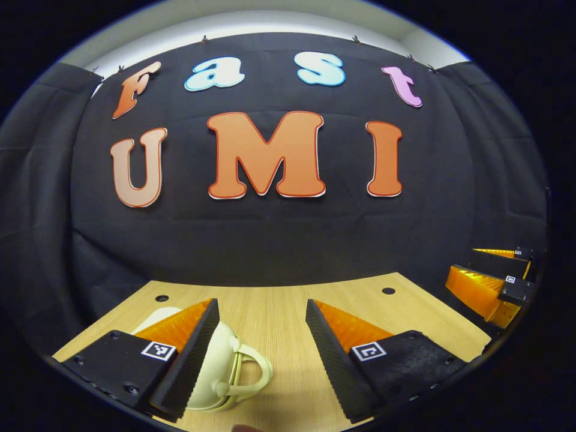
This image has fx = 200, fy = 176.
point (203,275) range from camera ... 24.3 inches
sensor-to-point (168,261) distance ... 23.4 inches
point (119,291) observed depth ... 24.4 inches
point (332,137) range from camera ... 21.4 inches
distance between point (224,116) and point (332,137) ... 13.2 inches
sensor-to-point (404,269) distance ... 26.6 inches
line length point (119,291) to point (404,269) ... 53.4 inches
